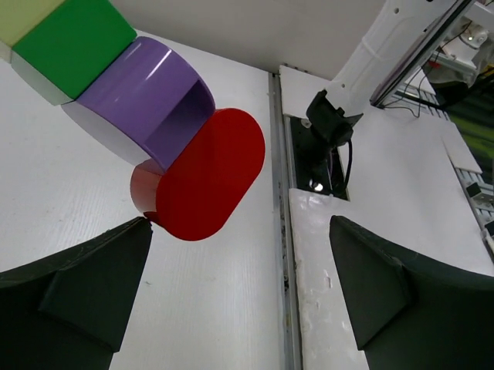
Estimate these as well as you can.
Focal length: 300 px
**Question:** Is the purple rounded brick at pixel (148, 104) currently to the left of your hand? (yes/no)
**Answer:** Yes

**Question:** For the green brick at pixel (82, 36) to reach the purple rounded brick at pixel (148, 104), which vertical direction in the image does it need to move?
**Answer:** down

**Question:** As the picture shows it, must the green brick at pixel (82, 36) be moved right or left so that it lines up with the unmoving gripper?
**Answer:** right

